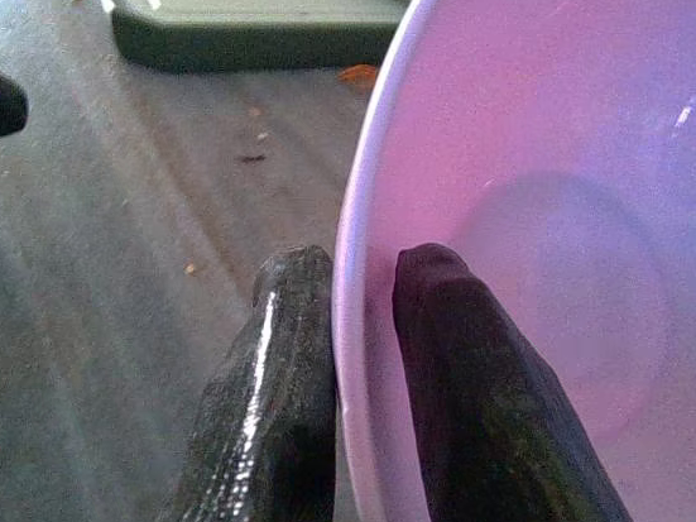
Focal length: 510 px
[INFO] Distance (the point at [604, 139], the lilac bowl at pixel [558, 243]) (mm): 29
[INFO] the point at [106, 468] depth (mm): 125
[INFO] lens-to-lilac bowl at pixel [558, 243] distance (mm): 129
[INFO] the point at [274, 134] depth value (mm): 230
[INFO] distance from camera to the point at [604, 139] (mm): 128
